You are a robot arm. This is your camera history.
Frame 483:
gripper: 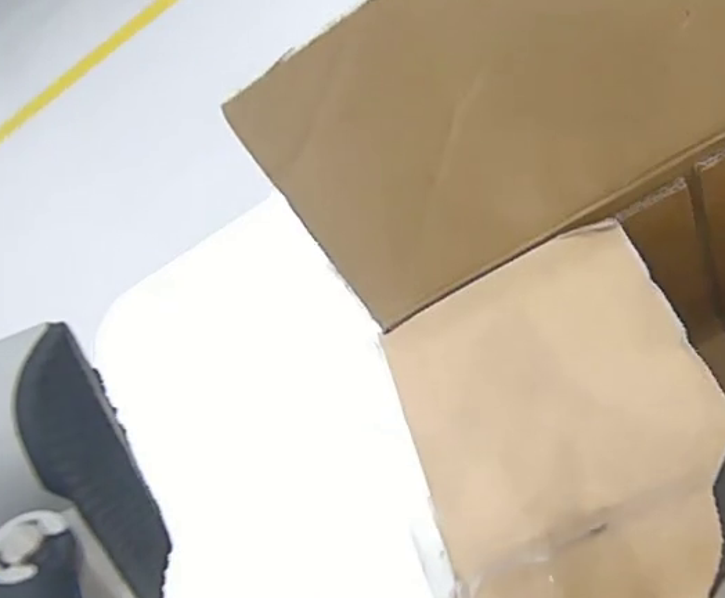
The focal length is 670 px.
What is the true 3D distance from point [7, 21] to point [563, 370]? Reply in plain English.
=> In the real scene, point [7, 21] and point [563, 370] are separated by 3.042 meters, point to point.
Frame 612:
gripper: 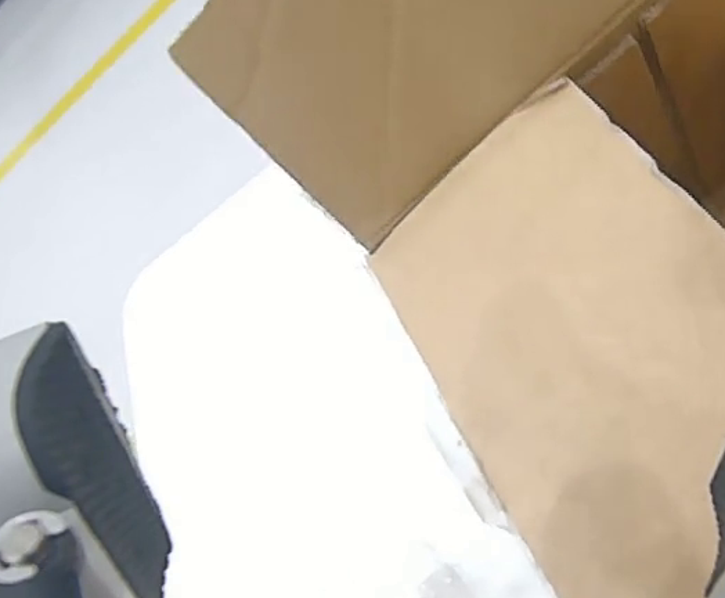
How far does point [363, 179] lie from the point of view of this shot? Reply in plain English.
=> From where the picture was taken, point [363, 179] is about 0.298 meters away.
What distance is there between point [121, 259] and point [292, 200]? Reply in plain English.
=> Point [121, 259] and point [292, 200] are 1.358 meters apart.
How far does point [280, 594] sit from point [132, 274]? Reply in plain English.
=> The distance separating point [132, 274] and point [280, 594] is roughly 1.443 meters.
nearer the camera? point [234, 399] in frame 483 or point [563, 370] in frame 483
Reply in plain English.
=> For point [234, 399] in frame 483 versus point [563, 370] in frame 483, closer to the camera is point [563, 370] in frame 483.
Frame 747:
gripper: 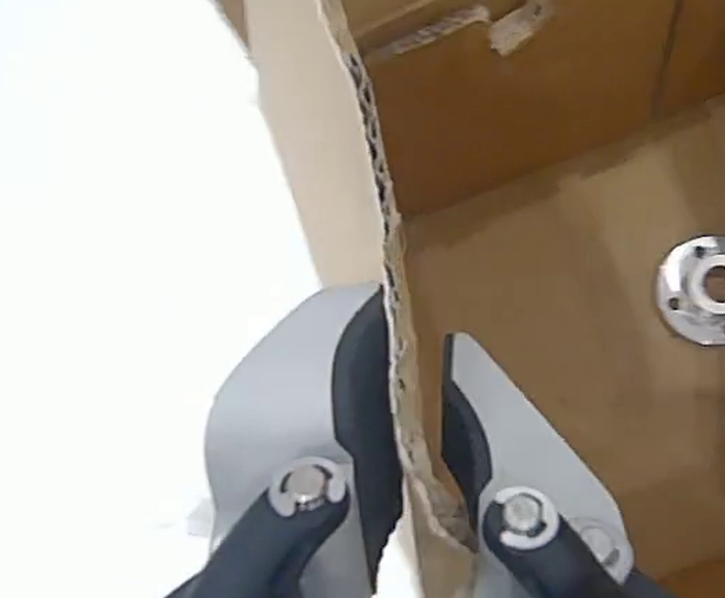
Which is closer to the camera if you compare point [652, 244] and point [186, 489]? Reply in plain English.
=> Looking at point [652, 244] and point [186, 489], the camera sits closer to point [652, 244].
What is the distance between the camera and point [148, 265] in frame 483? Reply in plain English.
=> The range from the camera to point [148, 265] in frame 483 is 1.670 meters.
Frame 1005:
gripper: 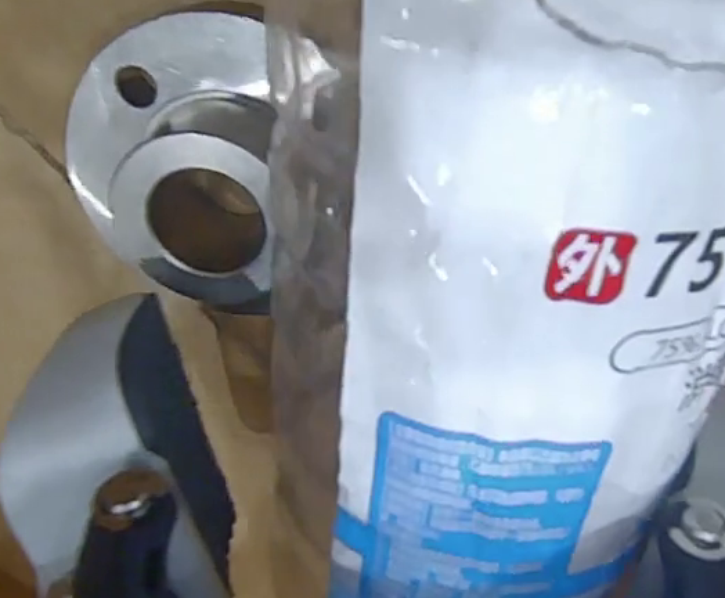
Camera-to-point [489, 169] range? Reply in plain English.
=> The z-distance from the camera to point [489, 169] is 0.060 meters.
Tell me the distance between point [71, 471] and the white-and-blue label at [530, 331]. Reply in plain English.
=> Straight-line distance, point [71, 471] to the white-and-blue label at [530, 331]: 0.065 meters.
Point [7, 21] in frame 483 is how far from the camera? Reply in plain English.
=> The estimated depth of point [7, 21] in frame 483 from the camera is 2.693 meters.
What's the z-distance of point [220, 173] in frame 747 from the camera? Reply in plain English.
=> Seen from the camera, point [220, 173] in frame 747 lies at a depth of 0.429 meters.
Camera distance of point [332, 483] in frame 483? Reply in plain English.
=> In camera coordinates, point [332, 483] in frame 483 has a depth of 0.479 meters.
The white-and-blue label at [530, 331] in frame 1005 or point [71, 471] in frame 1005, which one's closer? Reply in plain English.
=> Comparing point [71, 471] in frame 1005 with the white-and-blue label at [530, 331] in frame 1005, the nearer to the camera is the white-and-blue label at [530, 331] in frame 1005.
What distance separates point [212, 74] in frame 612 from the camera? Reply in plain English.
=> From the look of it, point [212, 74] in frame 612 is 0.282 meters from the camera.
